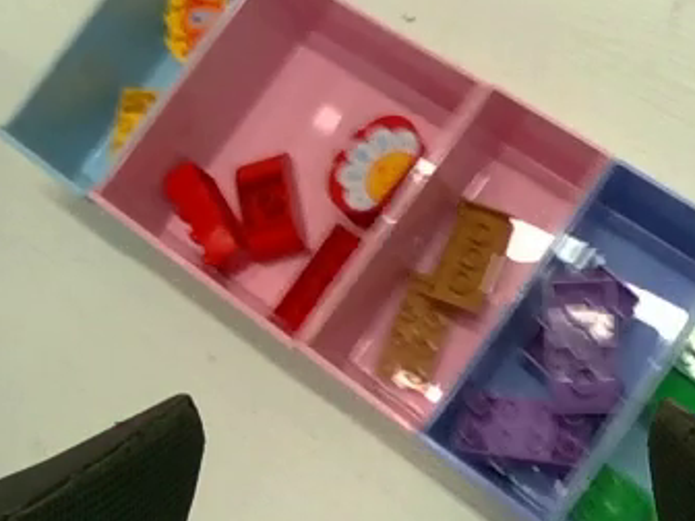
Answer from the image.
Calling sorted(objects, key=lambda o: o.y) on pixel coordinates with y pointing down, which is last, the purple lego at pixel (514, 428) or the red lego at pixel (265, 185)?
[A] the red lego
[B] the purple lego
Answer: B
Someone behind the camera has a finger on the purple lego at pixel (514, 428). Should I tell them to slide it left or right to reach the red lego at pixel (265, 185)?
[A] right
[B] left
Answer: B
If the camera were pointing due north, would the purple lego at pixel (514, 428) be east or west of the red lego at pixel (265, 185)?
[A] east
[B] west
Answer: A
